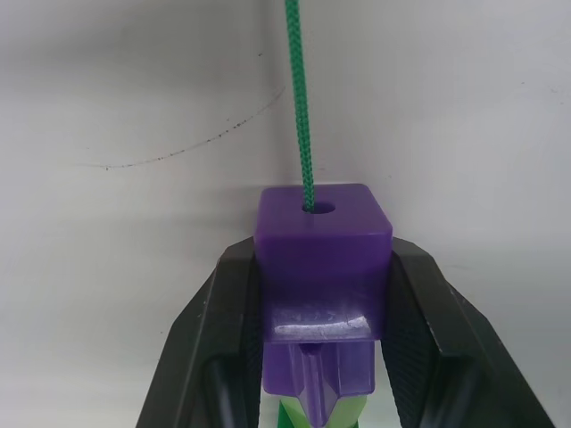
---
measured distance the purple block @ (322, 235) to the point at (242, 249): 2 cm.
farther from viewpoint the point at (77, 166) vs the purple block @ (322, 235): The point at (77, 166).
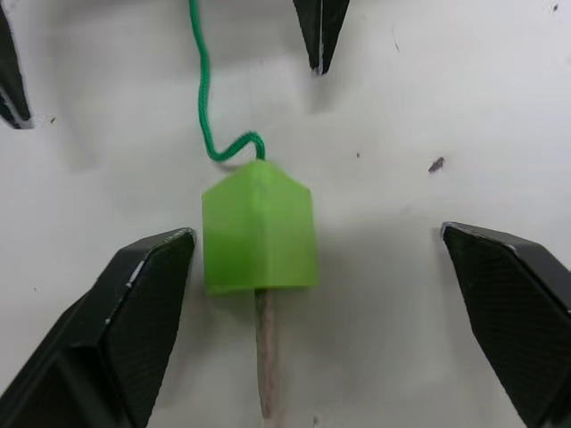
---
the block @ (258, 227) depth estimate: 8 cm.
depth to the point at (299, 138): 11 cm.
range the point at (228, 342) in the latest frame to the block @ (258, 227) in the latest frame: 3 cm.
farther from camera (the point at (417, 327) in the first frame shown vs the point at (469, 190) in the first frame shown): The point at (469, 190) in the first frame shown.
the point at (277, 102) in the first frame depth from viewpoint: 9 cm.
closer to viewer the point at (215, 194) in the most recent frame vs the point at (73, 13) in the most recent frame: The point at (215, 194) in the most recent frame.
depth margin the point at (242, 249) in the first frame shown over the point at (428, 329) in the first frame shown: 2 cm.
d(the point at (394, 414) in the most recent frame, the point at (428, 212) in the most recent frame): 6 cm.
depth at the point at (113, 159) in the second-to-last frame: 10 cm.
